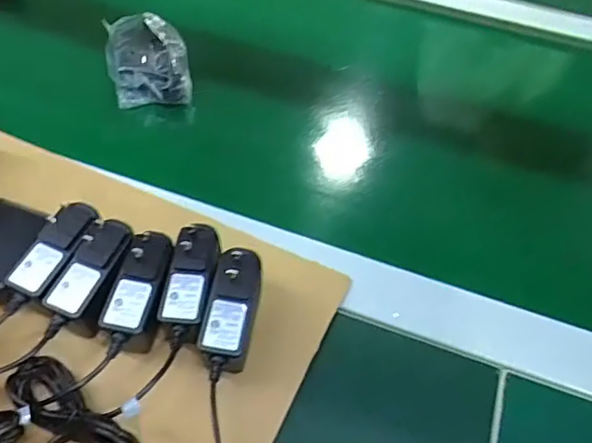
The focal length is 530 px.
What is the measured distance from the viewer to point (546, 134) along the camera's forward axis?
126.1 cm

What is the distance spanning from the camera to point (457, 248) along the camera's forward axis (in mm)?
1670

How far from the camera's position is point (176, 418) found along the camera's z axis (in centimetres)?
32.0

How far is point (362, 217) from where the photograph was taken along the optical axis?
2001 millimetres

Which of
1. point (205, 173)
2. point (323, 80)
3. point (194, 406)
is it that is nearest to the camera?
point (194, 406)

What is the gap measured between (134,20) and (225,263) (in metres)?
0.33

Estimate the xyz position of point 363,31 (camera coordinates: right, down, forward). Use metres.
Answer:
(0.173, -0.490, 1.378)

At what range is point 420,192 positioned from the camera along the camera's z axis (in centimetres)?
172.0

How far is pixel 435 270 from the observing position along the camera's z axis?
1809mm

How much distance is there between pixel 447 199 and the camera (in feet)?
5.31

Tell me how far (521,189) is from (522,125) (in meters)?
0.16

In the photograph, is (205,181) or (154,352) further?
(205,181)

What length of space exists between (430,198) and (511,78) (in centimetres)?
47.6

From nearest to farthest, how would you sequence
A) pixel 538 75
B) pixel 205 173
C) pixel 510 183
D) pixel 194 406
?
pixel 194 406 < pixel 538 75 < pixel 510 183 < pixel 205 173

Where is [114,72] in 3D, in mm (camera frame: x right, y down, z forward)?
(-179, -147, 526)

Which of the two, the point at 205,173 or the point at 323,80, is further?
the point at 205,173

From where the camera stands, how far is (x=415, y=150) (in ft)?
5.30

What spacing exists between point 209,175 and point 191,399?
5.895ft

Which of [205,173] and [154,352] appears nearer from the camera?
[154,352]

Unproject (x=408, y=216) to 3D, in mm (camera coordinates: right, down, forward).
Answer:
(390, -18, 1839)

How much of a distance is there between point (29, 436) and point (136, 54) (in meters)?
0.36

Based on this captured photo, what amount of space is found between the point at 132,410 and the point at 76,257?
109mm

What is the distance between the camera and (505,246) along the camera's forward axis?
4.804ft
